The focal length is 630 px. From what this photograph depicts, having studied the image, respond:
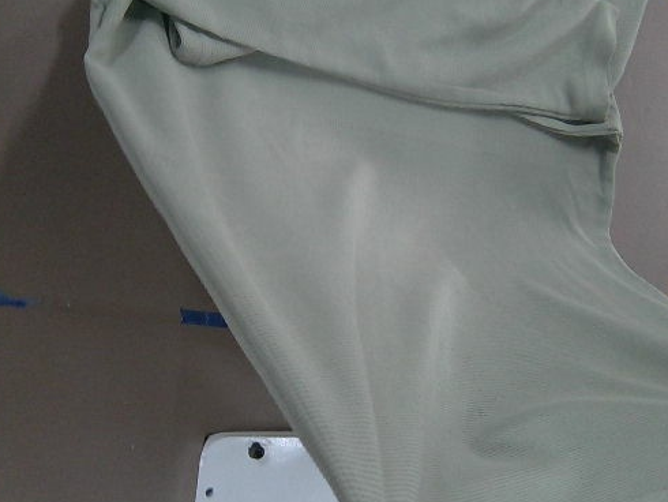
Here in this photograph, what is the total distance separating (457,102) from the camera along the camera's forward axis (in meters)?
0.512

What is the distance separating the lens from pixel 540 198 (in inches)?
22.41

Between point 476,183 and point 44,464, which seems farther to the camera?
point 476,183

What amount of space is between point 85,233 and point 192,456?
177mm

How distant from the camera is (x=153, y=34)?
16.03 inches

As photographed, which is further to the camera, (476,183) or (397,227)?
(476,183)

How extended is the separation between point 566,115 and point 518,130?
0.055 meters

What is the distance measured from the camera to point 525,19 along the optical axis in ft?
1.777

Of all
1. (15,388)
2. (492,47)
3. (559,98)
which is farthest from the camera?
(559,98)

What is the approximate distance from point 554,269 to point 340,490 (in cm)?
40.0

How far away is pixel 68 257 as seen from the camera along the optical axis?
0.413 m

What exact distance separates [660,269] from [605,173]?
16.2cm

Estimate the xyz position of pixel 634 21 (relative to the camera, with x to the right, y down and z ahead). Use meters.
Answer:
(0.293, -0.224, 0.626)

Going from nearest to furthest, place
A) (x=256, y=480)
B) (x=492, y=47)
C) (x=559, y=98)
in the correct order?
(x=256, y=480)
(x=492, y=47)
(x=559, y=98)

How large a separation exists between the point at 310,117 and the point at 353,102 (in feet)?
0.133

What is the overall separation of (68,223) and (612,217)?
1.697ft

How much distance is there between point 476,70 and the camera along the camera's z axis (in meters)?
0.520

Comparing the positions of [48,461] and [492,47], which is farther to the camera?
[492,47]

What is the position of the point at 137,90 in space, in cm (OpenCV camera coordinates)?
(-12.0, -9.7, 38.9)

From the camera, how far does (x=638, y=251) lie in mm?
677

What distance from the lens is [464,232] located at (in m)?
0.517

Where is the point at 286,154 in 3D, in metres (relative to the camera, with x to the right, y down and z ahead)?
(-0.032, -0.066, 0.436)

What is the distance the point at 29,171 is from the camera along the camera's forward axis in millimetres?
400
